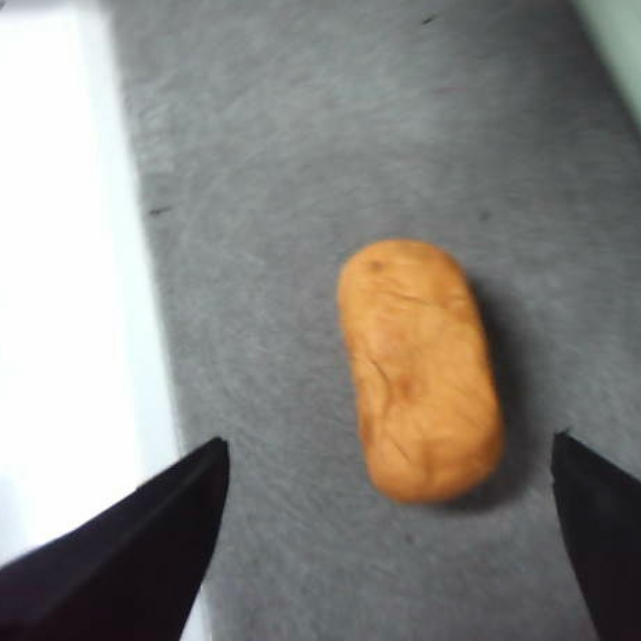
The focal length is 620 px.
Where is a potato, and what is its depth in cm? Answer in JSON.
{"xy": [431, 429], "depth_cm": 18.7}
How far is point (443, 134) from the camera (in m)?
0.281
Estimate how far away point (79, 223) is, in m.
0.278
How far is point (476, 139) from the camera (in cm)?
27.9
